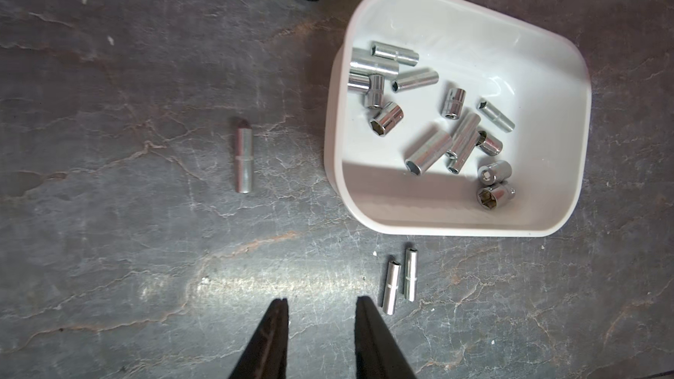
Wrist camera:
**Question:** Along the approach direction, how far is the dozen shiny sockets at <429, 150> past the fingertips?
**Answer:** 16.2 centimeters.

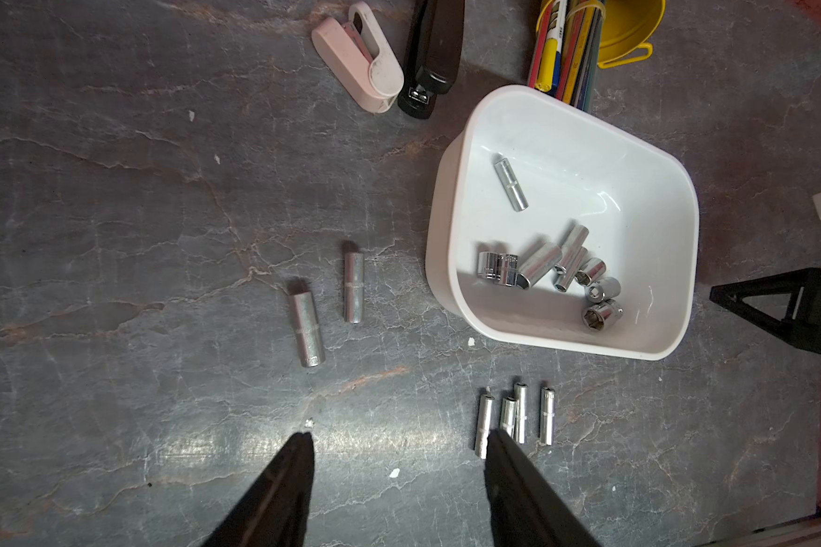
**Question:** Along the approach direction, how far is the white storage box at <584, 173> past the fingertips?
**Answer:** 24.0 centimeters.

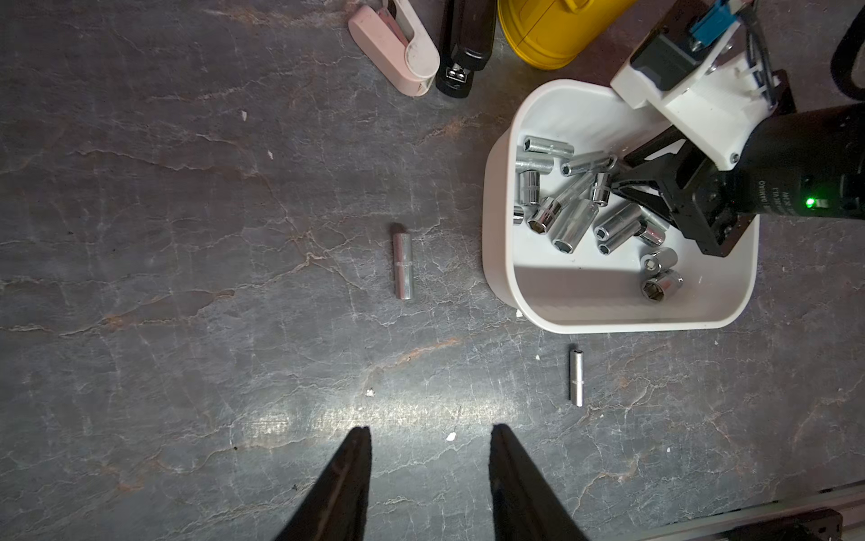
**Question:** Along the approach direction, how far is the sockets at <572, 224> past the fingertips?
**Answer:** 19.5 centimeters.

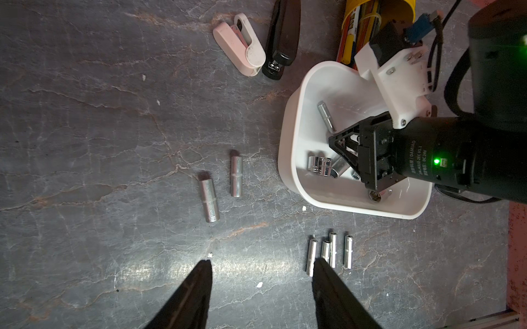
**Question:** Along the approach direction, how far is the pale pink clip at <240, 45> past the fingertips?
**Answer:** 20.1 centimeters.

